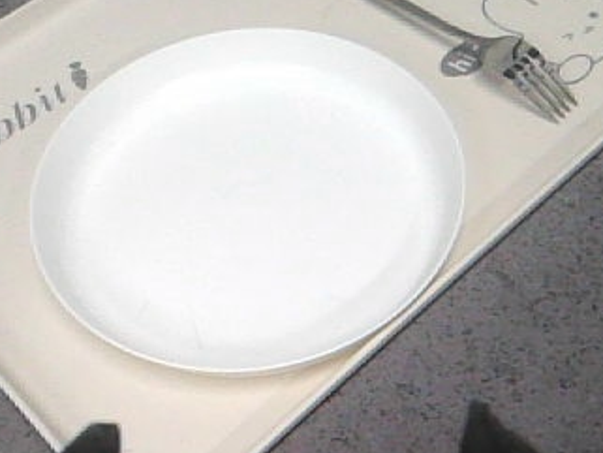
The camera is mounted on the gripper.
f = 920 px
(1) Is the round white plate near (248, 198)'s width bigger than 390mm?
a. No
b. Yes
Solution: a
